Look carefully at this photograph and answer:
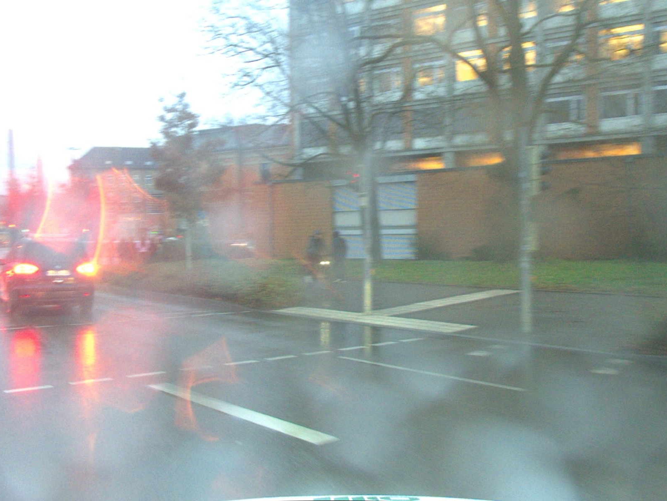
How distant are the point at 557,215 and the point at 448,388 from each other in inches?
1114

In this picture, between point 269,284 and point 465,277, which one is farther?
point 465,277

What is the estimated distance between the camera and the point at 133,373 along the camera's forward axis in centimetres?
825

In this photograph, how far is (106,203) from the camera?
37.0 metres

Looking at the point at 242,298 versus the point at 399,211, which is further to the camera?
the point at 399,211

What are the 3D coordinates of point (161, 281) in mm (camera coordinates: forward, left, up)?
(22240, 5706, -979)

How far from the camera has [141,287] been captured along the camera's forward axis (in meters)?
24.2

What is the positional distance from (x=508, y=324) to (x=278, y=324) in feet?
21.5

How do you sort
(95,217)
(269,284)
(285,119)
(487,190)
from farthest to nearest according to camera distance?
(487,190) → (95,217) → (285,119) → (269,284)

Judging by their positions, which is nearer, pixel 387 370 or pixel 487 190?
pixel 387 370

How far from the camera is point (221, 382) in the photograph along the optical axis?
7917 mm

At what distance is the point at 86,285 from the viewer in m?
15.3

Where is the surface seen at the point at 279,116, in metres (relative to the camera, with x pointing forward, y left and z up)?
(25.53, 2.06, 4.83)

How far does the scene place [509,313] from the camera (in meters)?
14.2

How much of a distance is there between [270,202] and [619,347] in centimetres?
3548

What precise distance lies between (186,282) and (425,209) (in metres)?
20.2

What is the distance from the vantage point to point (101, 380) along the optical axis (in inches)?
309

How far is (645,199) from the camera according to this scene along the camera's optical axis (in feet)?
104

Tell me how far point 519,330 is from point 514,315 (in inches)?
76.2

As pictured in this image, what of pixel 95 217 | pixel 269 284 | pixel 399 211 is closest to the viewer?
pixel 269 284

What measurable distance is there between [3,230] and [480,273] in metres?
25.6

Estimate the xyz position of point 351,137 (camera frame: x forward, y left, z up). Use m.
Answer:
(23.58, -0.64, 3.76)

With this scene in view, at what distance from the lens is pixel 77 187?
30930mm
